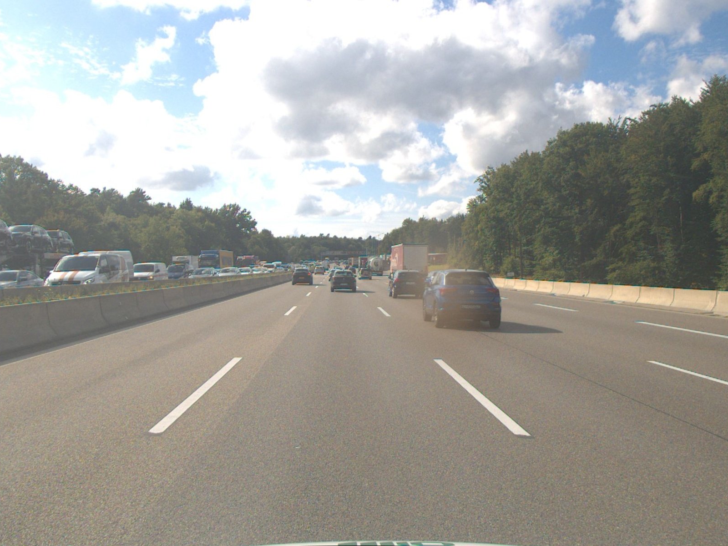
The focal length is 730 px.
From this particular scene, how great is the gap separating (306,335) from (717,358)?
8.73 metres

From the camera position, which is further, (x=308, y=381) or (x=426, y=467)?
(x=308, y=381)

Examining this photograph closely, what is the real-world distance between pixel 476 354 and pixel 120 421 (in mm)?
7679

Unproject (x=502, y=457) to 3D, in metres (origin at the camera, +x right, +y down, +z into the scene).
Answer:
(1.14, 1.45, 6.06)

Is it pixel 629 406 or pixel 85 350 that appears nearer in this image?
pixel 629 406

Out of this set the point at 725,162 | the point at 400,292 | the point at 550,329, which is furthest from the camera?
the point at 725,162

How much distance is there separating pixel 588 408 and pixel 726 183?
2852 inches

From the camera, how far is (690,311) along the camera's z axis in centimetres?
2805

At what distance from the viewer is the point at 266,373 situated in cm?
1101

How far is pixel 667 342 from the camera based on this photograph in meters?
16.1

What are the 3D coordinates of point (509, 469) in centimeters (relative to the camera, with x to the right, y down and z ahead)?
(114, 147, 577)

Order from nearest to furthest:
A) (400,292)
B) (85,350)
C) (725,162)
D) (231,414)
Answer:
(231,414) → (85,350) → (400,292) → (725,162)

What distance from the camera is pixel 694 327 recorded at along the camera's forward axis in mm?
20340

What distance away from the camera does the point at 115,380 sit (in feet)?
33.2

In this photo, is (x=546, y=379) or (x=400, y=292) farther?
(x=400, y=292)

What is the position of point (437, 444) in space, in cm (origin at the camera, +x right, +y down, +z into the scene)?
(64, 144, 650)

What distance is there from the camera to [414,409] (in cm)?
825

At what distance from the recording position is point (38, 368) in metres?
11.3

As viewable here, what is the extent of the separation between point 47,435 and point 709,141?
250 ft

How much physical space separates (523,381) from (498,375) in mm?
654

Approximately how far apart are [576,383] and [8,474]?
7.24m

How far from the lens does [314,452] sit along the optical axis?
246 inches

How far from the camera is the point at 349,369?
11520 millimetres
